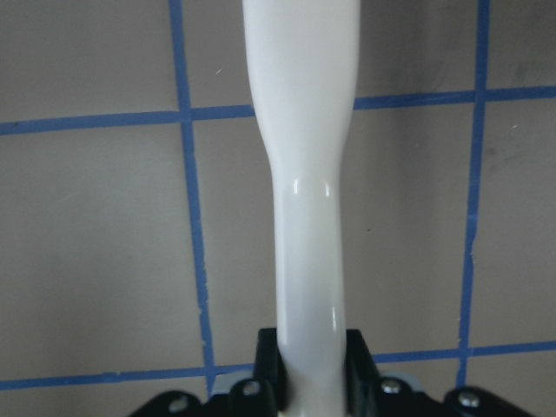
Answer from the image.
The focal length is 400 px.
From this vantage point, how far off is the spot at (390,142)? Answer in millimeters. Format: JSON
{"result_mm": 343}
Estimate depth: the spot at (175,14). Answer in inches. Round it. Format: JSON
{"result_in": 12}
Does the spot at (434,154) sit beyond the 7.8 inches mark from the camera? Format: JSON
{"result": true}
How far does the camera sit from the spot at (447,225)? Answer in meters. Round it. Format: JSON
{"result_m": 0.36}
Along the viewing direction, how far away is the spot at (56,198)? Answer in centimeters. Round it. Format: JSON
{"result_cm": 35}
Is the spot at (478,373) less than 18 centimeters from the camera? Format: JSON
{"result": false}
